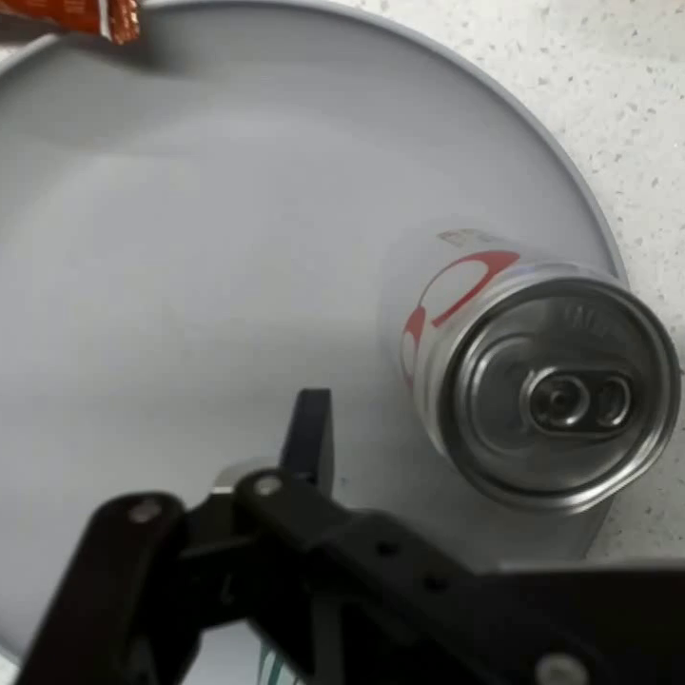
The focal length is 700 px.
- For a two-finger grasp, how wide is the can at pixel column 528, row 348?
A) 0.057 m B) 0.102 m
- A)
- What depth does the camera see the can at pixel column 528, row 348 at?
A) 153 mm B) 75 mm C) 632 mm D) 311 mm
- A)
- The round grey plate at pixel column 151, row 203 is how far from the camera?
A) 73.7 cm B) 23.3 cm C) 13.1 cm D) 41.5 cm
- B)
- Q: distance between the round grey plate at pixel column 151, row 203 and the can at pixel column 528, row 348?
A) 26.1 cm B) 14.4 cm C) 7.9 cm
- B)
